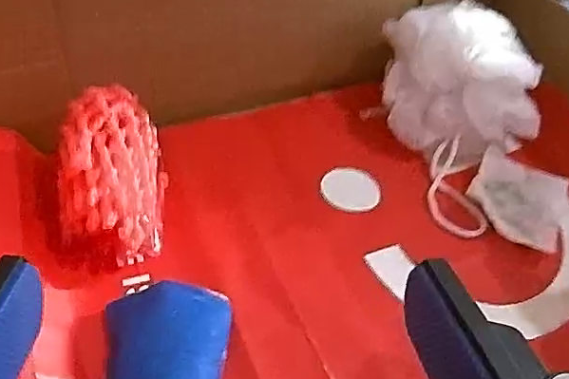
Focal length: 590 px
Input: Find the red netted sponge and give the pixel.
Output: column 112, row 185
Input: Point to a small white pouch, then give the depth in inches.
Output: column 516, row 204, 10.8 inches
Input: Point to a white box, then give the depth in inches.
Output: This photo doesn't show any white box.
